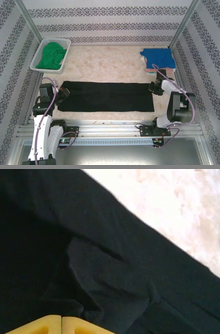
Input: what is distance of the spot at (215, 188) to the camera
[inches] Format: JSON
Output: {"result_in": 21.4}
Input: Say the depth of the spot at (53, 245). [inches] Format: JSON
Output: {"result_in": 10.0}
Input: What depth does the camera see the spot at (7, 205) at (inches)? Format: JSON
Output: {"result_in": 9.0}
Input: is the spot at (142, 332) more distant from the lens than the spot at (71, 170)
Format: JSON
Output: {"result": true}
Input: Quick one: the spot at (162, 296) or the spot at (209, 311), which is farther out from the camera? Format: JSON
Output: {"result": "spot at (209, 311)"}
Input: Judging from the image, how far is the spot at (215, 188) from the spot at (71, 170) (inches)? Format: JSON
Output: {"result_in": 13.5}
